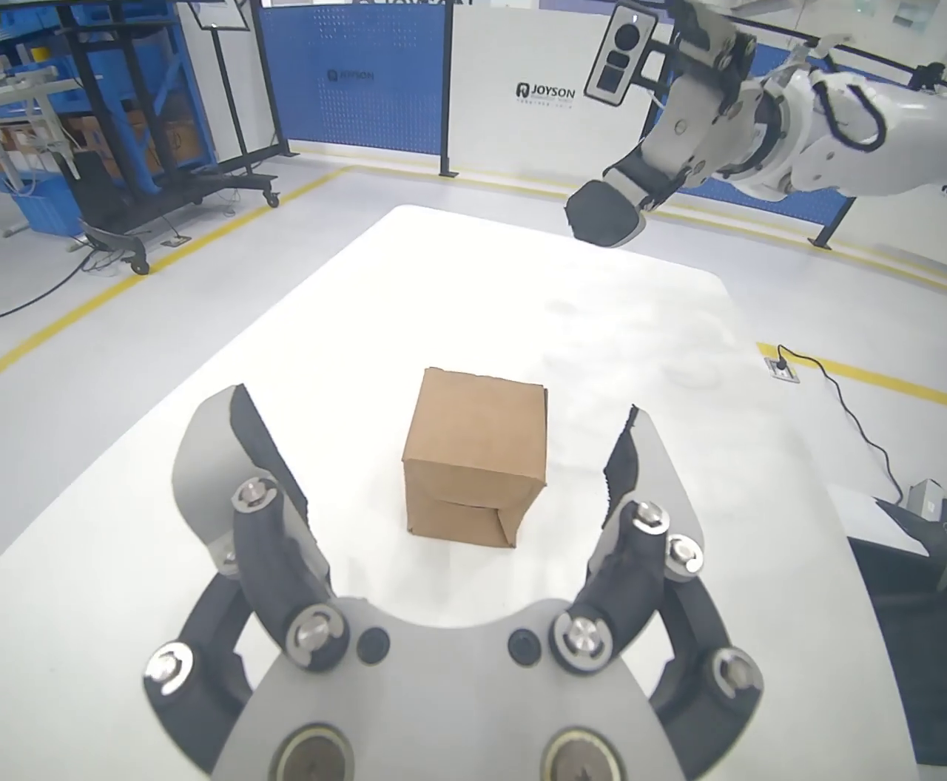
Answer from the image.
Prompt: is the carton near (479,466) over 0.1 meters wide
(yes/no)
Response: no

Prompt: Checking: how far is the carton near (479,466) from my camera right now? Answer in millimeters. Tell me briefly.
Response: The estimated depth of the carton near (479,466) from the camera is 186 millimeters.

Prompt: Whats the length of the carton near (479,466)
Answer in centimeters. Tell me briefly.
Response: Measured end to end, the carton near (479,466) is approximately 11.2 centimeters.

